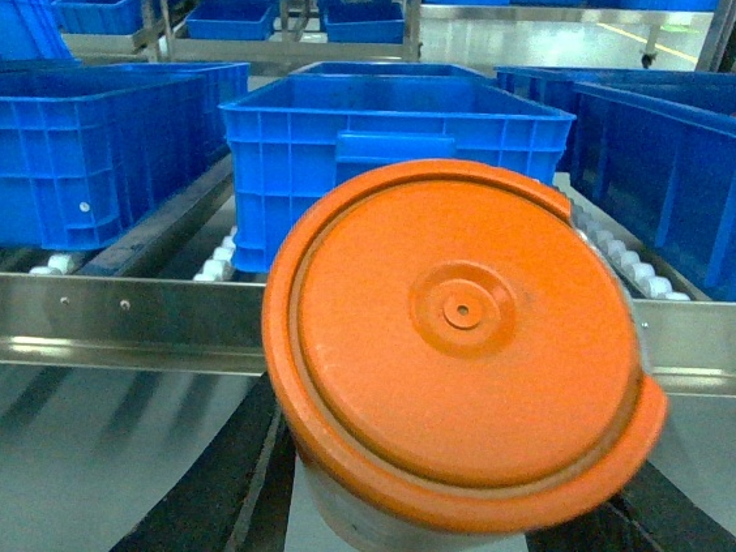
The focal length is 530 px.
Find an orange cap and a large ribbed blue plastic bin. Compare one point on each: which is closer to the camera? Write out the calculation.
Orange cap: at (450, 342), depth ≈ 6.3 cm
Large ribbed blue plastic bin: at (306, 133), depth ≈ 46.4 cm
Depths: 6.3 < 46.4
Answer: orange cap
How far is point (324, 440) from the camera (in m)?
0.061
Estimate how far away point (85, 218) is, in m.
0.554
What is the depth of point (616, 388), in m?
0.062
